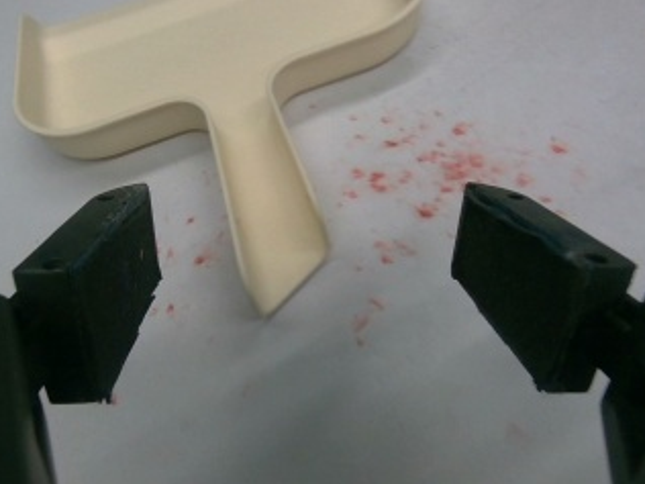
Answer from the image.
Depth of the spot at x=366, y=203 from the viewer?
0.154 m.
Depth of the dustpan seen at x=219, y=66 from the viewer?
0.193 m.
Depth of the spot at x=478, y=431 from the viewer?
0.120 m.
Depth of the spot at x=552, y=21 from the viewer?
0.184 m.
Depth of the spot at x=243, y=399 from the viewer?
0.128 m.
